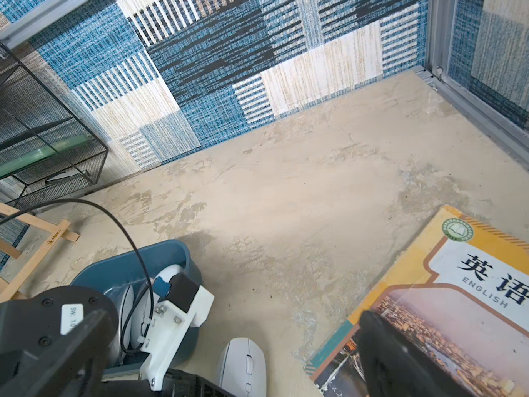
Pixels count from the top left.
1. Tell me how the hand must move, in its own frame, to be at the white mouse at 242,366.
About 0.7 centimetres to the right, 21.0 centimetres down and 10.8 centimetres forward.
